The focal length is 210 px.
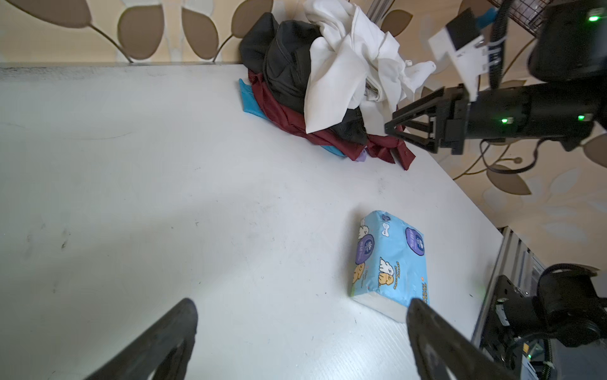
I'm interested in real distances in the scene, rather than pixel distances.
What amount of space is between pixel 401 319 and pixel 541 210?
572 millimetres

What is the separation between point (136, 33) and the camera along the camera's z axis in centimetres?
38.0

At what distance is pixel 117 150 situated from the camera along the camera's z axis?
0.980ft

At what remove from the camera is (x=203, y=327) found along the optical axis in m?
0.237

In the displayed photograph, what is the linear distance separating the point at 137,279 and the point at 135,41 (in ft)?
1.307

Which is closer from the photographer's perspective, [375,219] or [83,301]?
[83,301]

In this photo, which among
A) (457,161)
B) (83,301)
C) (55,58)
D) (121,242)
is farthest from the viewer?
(457,161)

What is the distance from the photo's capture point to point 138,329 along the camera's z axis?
216 millimetres

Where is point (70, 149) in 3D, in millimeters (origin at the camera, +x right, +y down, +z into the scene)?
(-305, -48, 276)

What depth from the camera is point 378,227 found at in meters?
0.339

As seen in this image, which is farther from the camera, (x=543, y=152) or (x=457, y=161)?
(x=457, y=161)

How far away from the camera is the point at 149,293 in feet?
0.766

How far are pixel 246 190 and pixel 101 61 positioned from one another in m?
0.345

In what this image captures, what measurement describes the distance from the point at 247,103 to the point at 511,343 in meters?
0.661

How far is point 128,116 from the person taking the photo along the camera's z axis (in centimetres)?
33.2

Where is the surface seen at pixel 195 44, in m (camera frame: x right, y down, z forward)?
(-0.231, -0.287, 0.451)

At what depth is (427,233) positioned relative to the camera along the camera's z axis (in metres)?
0.468

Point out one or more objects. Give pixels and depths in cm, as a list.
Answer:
- blue scrap (249, 101): 45.3 cm
- charcoal cloth (285, 65): 44.5 cm
- maroon cloth (328, 139): 47.4 cm
- tissue pack (389, 260): 30.6 cm
- white cloth (345, 59): 41.2 cm
